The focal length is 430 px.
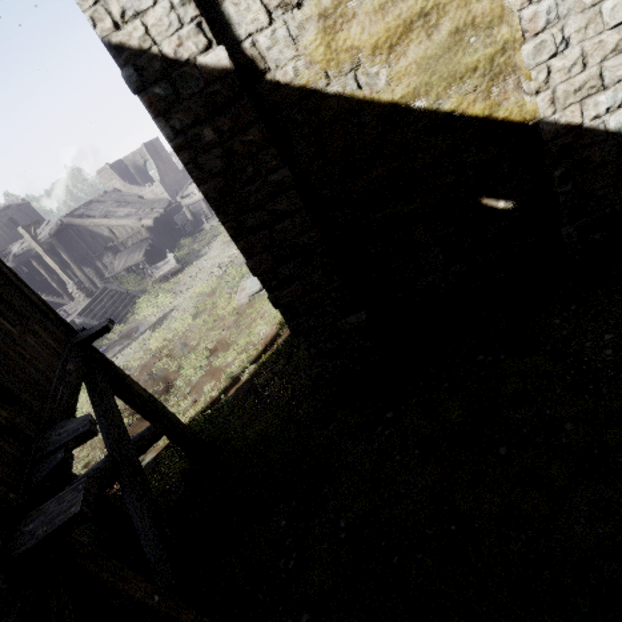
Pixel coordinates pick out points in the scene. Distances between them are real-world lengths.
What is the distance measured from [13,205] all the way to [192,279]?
90.2 ft

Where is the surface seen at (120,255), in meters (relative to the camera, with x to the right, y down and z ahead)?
(-13.88, -4.04, 32.21)

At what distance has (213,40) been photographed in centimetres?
553

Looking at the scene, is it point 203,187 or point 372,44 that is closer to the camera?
point 372,44

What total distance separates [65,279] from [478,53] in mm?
24509

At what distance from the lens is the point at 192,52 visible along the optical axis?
5.60 metres

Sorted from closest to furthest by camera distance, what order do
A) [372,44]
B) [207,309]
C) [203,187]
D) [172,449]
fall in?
[372,44] → [203,187] → [172,449] → [207,309]

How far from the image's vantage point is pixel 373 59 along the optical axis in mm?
5714

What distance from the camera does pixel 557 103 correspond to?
220 inches

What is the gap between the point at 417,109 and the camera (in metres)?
6.02

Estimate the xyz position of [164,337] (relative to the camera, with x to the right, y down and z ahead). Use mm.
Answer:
(-6017, 1134, 17968)

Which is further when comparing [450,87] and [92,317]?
[92,317]

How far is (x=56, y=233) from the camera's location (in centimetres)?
3245

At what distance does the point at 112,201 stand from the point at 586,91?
36.3 meters

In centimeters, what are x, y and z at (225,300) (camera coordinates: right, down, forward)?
(-350, -41, 1793)

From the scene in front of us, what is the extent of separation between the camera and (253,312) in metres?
16.0

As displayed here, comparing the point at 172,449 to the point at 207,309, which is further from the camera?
the point at 207,309

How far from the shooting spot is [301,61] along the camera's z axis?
19.1ft

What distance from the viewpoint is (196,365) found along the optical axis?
51.9ft

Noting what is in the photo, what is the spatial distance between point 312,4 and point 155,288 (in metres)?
22.0

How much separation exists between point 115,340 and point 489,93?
66.0 feet

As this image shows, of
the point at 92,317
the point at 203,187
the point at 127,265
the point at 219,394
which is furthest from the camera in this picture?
the point at 127,265

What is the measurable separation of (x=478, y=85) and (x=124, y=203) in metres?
34.8
